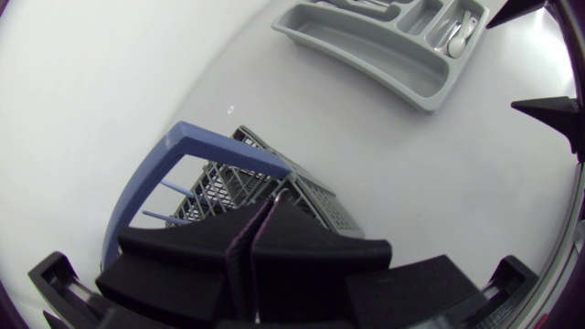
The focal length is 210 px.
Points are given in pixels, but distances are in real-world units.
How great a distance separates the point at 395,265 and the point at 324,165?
6.17 inches

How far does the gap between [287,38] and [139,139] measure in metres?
0.581

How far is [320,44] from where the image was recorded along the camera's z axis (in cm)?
29.0

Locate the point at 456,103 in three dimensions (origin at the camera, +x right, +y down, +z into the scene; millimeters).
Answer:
(223, -59, 195)

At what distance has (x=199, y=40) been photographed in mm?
547

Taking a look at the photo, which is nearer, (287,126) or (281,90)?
(287,126)

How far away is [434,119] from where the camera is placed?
0.684 ft

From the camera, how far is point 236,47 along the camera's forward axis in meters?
0.558

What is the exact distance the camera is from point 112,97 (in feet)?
1.528

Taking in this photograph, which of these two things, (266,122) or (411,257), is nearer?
(411,257)

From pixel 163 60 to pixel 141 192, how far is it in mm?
596

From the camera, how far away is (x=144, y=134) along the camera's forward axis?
23.67 inches

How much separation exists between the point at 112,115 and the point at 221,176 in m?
0.590

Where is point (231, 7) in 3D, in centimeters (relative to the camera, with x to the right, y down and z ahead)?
(-16.7, -45.1, 53.6)

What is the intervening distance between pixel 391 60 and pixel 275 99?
21.4 centimetres

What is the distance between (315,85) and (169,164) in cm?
29.1

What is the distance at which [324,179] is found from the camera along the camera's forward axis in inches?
10.44

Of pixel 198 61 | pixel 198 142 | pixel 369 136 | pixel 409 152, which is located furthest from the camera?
pixel 198 61

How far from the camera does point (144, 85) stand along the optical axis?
518mm

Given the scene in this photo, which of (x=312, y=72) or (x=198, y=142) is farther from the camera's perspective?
(x=312, y=72)

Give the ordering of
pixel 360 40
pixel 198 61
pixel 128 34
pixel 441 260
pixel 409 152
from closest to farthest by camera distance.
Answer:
pixel 441 260, pixel 409 152, pixel 360 40, pixel 128 34, pixel 198 61

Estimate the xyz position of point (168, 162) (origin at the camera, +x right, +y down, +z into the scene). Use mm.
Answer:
(-54, 6, 87)

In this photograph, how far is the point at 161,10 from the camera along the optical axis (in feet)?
1.373
